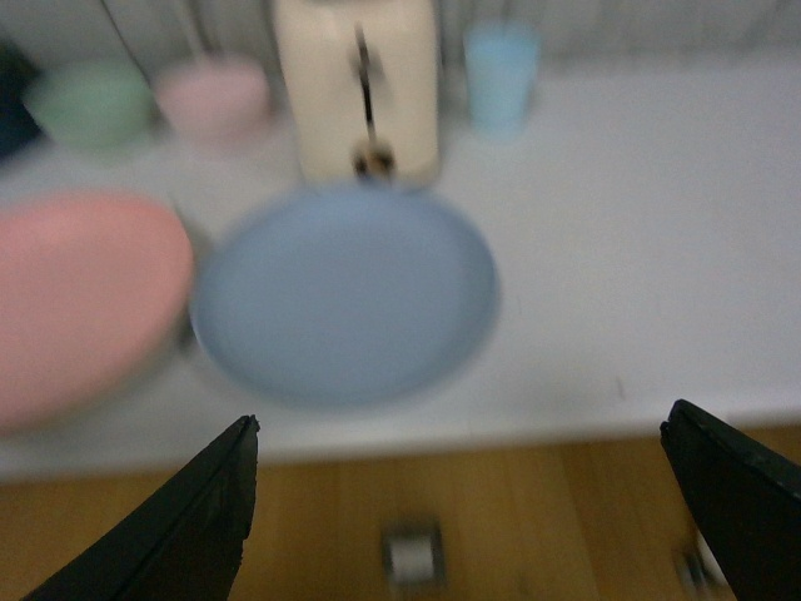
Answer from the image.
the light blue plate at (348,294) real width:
9.4 in
